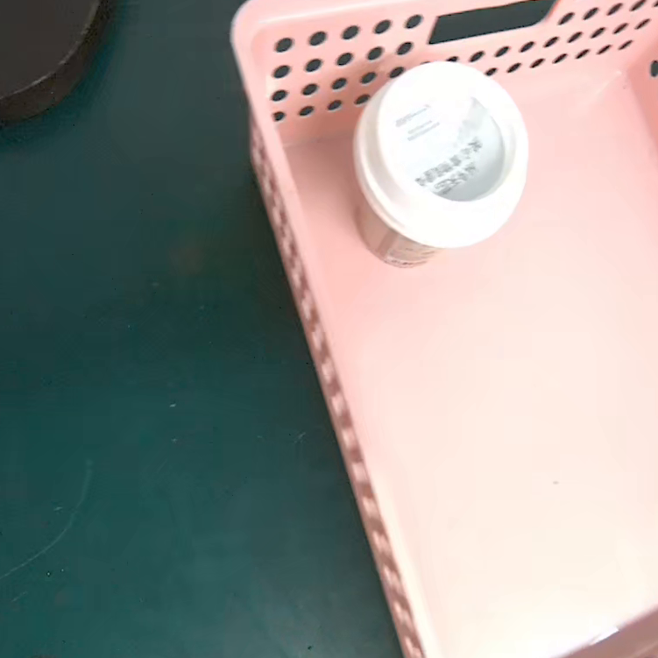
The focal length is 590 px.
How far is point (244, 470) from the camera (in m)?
0.273
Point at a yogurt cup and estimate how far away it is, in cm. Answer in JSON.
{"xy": [442, 130], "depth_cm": 23.9}
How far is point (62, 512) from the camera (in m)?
0.255
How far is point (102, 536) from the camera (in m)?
0.257
